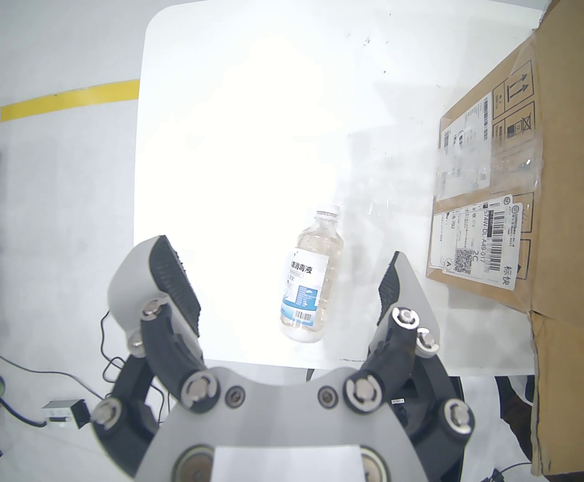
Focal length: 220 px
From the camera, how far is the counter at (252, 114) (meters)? 0.341 meters
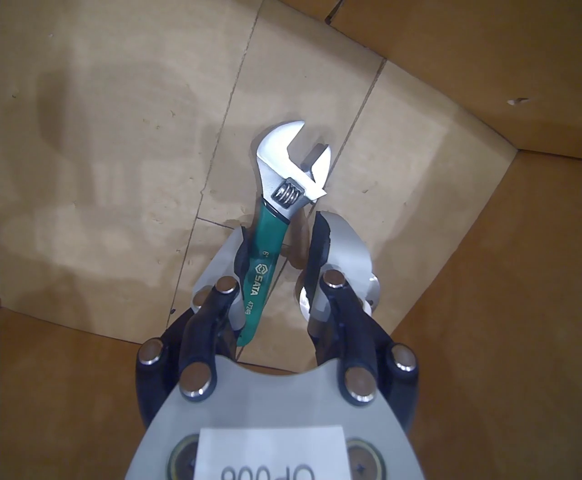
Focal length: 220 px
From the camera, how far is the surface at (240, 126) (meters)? 0.105 meters
